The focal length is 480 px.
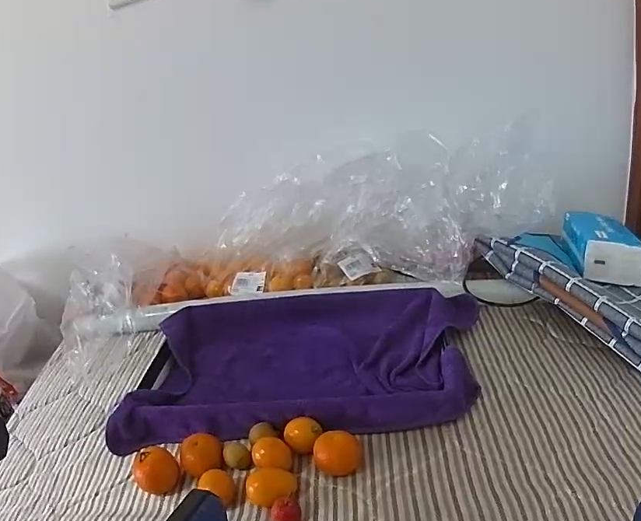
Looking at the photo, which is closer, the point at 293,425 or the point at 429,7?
the point at 293,425

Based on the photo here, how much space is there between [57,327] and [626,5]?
110.9cm

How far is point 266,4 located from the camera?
25.26 inches

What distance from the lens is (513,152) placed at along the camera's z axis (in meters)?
0.572

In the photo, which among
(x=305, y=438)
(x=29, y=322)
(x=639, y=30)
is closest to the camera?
(x=305, y=438)

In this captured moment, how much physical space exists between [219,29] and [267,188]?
10.36 inches

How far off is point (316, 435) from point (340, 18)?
0.567 metres

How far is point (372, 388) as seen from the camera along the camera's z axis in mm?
453

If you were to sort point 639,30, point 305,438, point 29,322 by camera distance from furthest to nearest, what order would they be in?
1. point 29,322
2. point 639,30
3. point 305,438

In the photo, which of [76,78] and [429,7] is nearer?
[429,7]

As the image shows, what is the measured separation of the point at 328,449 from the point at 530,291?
330 mm

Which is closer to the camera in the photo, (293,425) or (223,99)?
(293,425)

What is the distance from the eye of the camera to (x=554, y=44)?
632mm

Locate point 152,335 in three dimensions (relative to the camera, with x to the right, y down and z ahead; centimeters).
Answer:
(-24.1, 9.5, 64.8)

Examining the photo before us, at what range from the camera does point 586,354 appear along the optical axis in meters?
0.461

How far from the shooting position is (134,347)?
2.047 ft

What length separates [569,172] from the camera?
2.301 feet

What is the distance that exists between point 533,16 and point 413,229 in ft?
1.279

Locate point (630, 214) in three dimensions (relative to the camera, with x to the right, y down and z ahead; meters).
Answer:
(0.522, -0.103, 0.702)

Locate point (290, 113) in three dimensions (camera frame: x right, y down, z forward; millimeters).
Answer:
(-52, -222, 700)

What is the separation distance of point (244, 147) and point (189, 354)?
12.84 inches

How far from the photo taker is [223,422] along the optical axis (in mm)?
423

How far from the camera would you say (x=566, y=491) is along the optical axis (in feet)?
1.006
